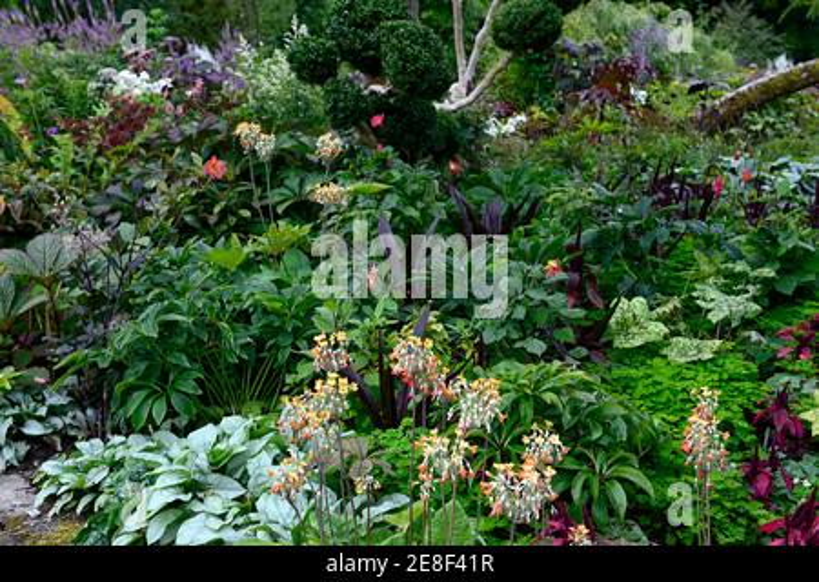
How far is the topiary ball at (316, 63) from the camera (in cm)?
524.2
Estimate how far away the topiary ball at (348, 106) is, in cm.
524.2
